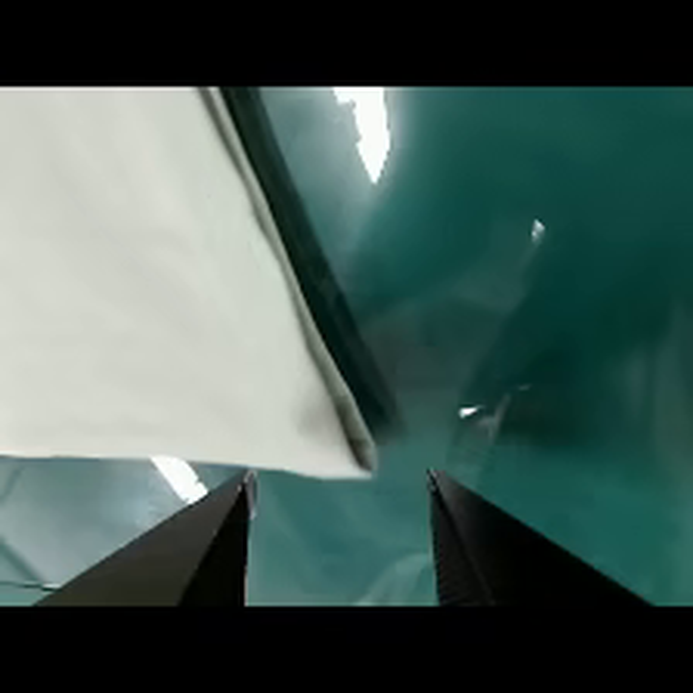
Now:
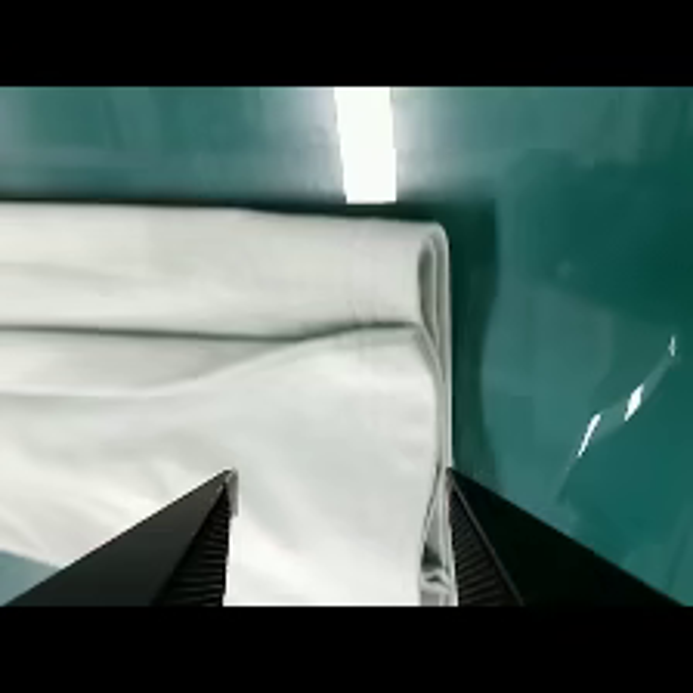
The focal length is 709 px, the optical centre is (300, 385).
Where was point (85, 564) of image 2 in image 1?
on the gripper
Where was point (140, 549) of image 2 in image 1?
on the gripper
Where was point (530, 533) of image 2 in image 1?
on the gripper
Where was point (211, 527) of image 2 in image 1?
on the gripper
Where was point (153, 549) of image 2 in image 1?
on the gripper
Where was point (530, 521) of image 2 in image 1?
on the gripper
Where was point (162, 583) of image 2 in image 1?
on the gripper
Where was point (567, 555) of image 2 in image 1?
on the gripper
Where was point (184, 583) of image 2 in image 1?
on the gripper
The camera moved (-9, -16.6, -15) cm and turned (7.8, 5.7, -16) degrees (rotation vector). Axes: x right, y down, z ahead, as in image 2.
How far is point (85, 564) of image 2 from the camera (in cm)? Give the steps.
In image 1: it moves with the camera, so can't triangulate
Depth ≈ 11.4 cm
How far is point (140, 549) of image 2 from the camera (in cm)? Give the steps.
In image 1: it moves with the camera, so can't triangulate
Depth ≈ 12.0 cm
